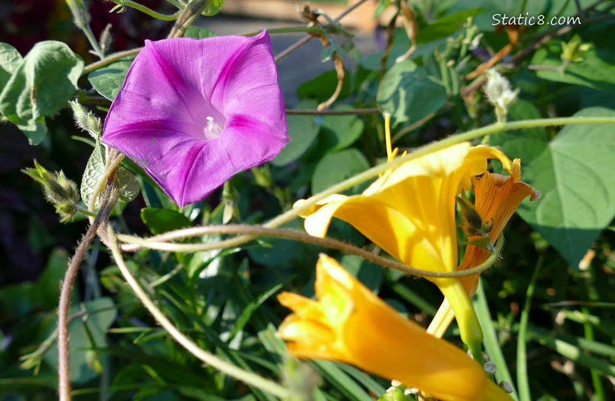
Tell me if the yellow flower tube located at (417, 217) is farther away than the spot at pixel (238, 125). No
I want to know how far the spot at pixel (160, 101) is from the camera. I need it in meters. Roughly 0.268m
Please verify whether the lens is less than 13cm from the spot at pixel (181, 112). No
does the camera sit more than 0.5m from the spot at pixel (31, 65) No
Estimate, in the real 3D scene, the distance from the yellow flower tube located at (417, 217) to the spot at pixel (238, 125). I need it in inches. Roughly 3.2in
